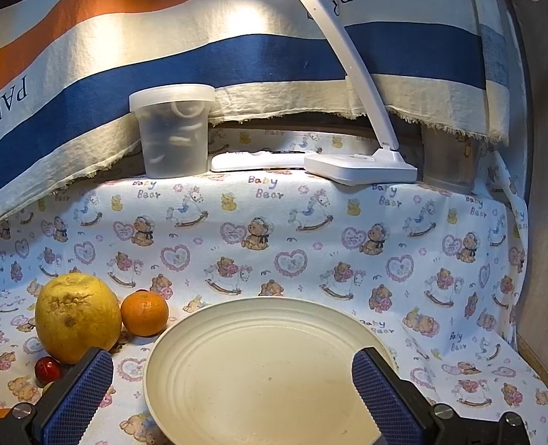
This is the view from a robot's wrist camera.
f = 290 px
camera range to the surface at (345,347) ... 9.4 inches
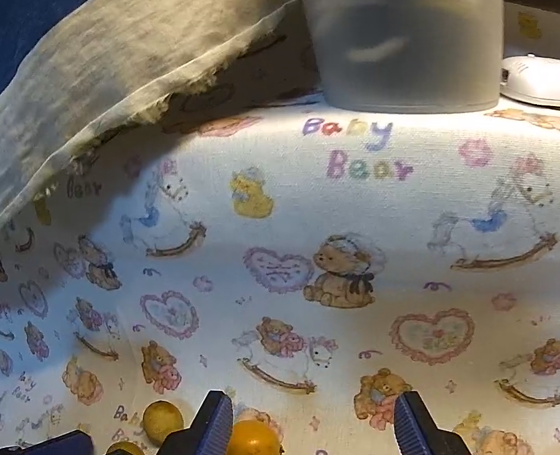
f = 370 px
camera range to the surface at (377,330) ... 5.8 inches
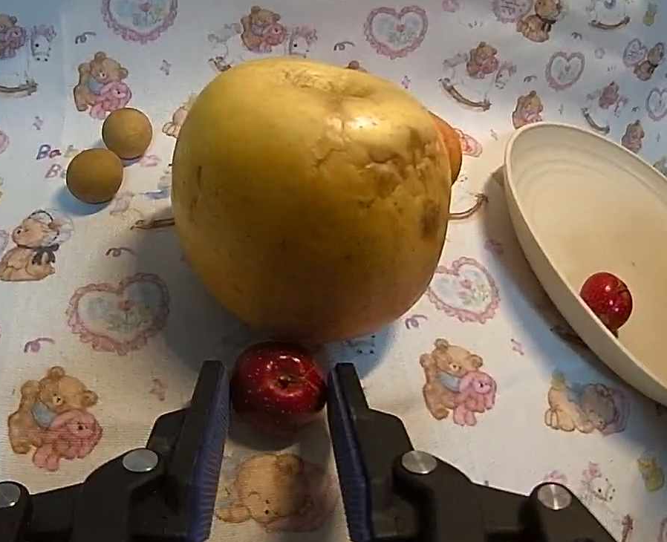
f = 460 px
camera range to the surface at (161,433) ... 3.4 inches
